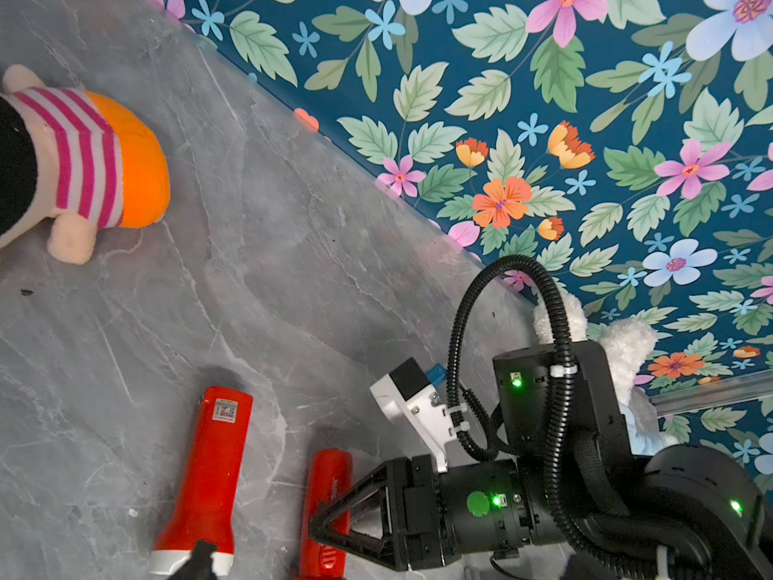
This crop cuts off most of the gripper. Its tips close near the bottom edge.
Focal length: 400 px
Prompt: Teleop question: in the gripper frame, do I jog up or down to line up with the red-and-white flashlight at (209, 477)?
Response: down

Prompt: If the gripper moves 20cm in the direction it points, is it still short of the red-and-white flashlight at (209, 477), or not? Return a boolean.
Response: false

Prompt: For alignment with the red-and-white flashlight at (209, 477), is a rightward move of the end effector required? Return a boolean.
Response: false

